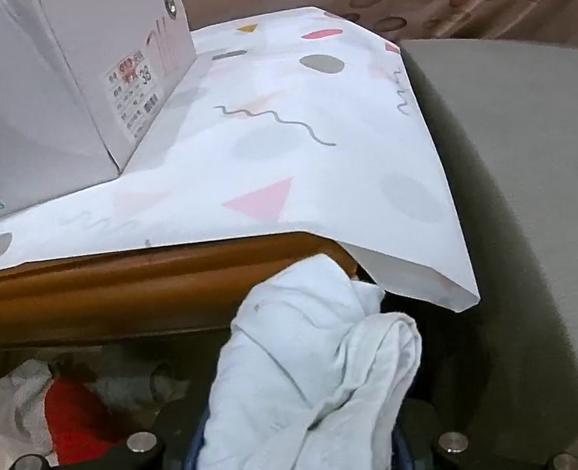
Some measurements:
(1) From where this photo was taken, how far away is the red garment at pixel (79, 415)? Give it in cm. Just the number.
Solution: 26.9
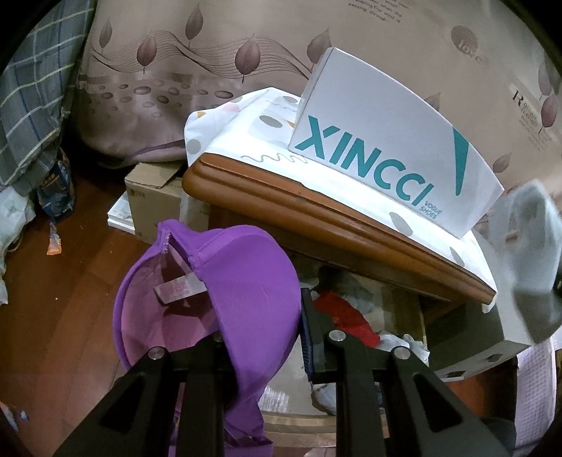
(2) From where this photo was taken, how far away is the purple bra at pixel (225, 302)? Give it in cm. Just the number.
Solution: 8.2
